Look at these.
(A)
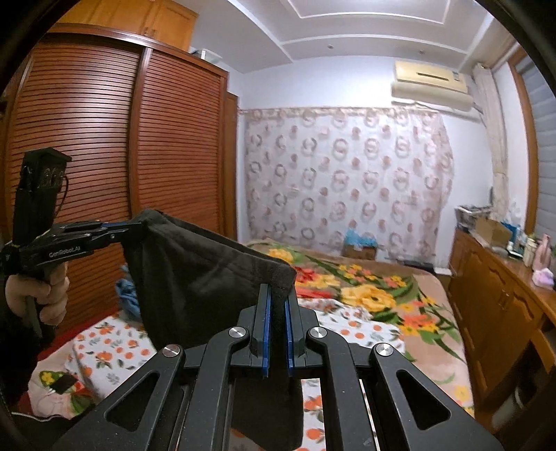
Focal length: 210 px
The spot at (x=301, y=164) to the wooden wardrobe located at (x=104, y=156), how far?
1.89 metres or so.
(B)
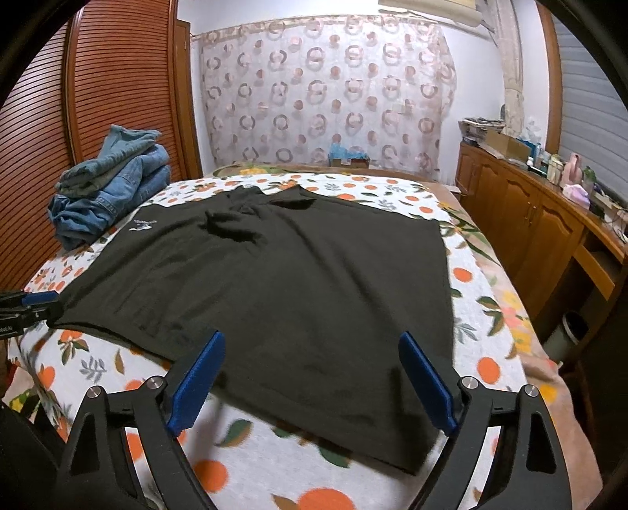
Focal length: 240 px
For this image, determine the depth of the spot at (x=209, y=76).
Estimated at 1.61 metres.
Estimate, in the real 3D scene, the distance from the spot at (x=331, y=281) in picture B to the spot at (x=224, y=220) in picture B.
Straight line: 0.15 metres.
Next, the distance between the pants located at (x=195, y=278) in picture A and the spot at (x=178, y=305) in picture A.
It comes to 0.03 metres.
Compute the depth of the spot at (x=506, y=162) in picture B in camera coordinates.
Approximately 1.07 metres.
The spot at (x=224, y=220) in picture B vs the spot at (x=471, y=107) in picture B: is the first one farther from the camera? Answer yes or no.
No.
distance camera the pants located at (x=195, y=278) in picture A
0.15 metres.
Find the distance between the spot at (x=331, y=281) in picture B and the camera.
Close to 0.19 metres.
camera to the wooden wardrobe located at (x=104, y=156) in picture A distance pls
Estimated at 0.65 metres.
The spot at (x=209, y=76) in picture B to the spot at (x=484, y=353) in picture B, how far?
About 2.61 metres.
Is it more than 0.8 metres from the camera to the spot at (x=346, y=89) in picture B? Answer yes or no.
Yes.
